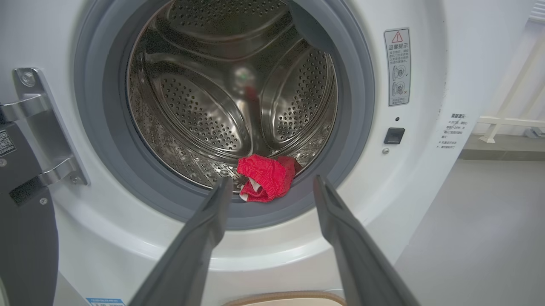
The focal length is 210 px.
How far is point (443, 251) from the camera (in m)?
0.629
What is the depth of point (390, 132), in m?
0.255
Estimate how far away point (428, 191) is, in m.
0.288
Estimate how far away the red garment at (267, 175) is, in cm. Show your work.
Physical size: about 7.0 cm
Edge pixels: (266, 202), (269, 158)
Size in pixels = sqrt((269 - 266)^2 + (202 - 158)^2) = 44 px
Distance = focal length * physical size / size in pixels = 210 * 7.0 / 44 = 33.4 cm
